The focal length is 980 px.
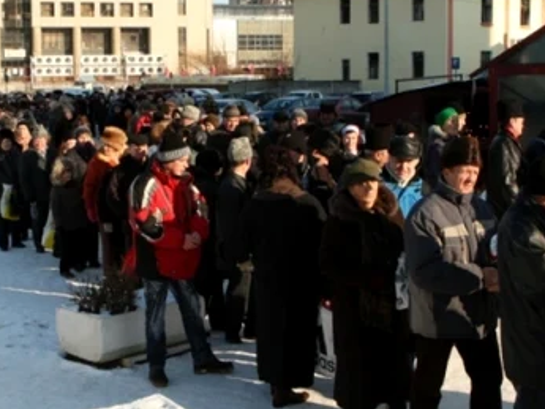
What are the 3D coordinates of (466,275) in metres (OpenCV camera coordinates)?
(0.99, 0.36, 5.15)

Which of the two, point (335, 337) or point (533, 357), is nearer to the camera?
point (533, 357)

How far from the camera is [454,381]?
7374mm

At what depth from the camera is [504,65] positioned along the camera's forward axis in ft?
49.2

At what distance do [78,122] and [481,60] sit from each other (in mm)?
39594

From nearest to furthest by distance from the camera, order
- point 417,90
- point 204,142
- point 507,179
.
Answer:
point 507,179 → point 204,142 → point 417,90

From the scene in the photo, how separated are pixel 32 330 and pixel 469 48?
43.7 metres

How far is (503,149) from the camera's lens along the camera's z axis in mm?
9441

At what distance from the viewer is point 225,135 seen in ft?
35.8

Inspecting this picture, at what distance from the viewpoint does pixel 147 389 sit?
717 cm

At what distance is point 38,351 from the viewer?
8.18 meters

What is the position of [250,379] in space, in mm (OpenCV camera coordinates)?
(-170, 1315, 7427)

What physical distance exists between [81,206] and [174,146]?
13.6 feet

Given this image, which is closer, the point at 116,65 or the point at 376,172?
the point at 376,172

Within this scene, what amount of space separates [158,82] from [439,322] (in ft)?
186

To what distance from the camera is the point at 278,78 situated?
6105cm

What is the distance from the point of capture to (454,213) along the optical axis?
17.3ft

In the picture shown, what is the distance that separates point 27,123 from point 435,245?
1005 centimetres

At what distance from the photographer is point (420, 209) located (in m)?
5.23

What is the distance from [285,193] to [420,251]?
1.57 m

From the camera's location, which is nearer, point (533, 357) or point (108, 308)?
point (533, 357)

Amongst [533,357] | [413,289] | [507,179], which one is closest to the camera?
[533,357]

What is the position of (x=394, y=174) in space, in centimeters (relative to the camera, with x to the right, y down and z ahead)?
(81, -20, 667)
